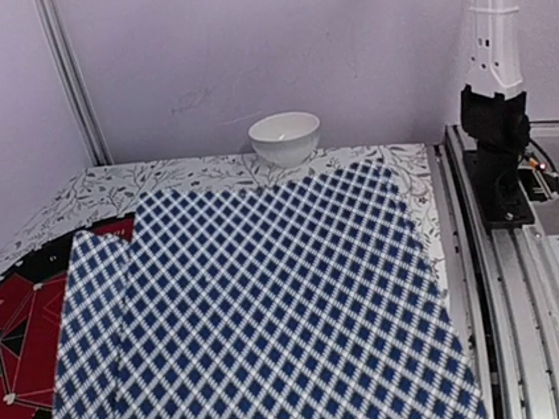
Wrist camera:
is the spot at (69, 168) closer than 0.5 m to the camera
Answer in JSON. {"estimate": false}
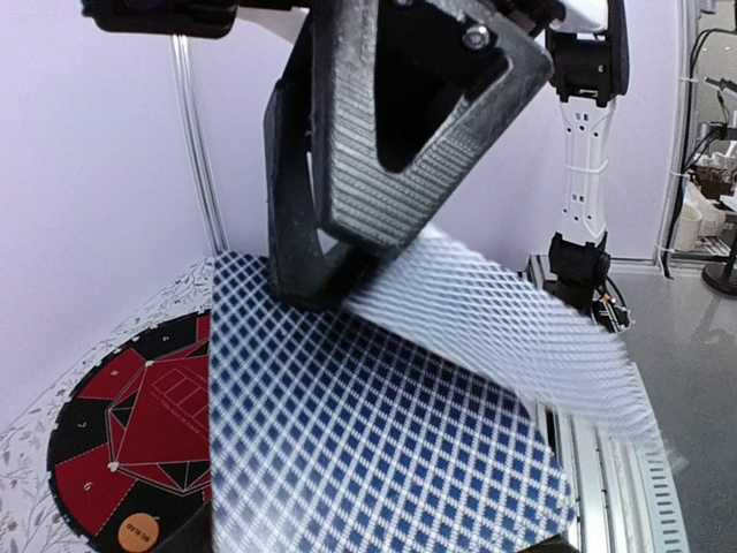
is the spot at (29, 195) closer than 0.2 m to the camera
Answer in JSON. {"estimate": false}
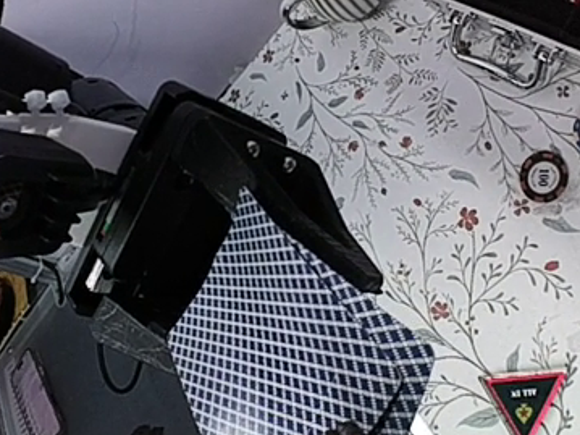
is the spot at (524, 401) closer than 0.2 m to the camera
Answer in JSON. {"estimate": false}
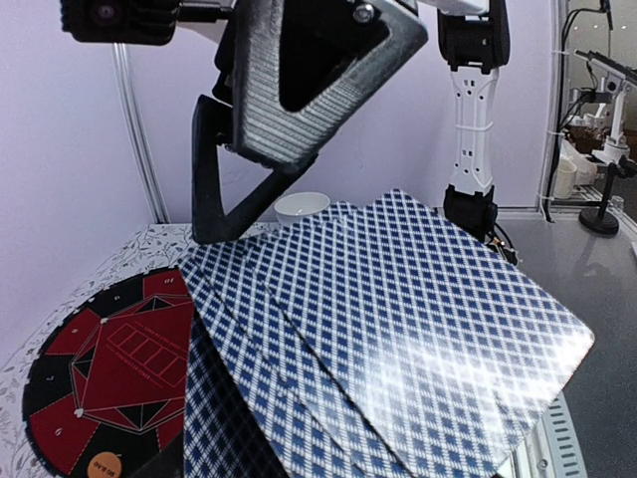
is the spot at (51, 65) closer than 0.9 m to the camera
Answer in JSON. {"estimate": true}
